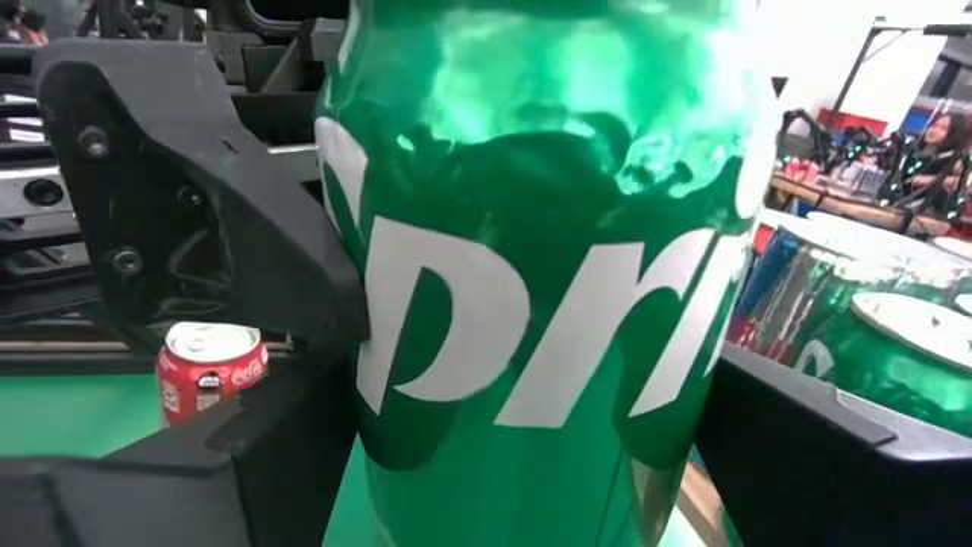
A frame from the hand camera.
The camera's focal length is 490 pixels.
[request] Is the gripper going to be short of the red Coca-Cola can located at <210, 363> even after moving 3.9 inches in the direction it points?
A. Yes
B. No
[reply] A
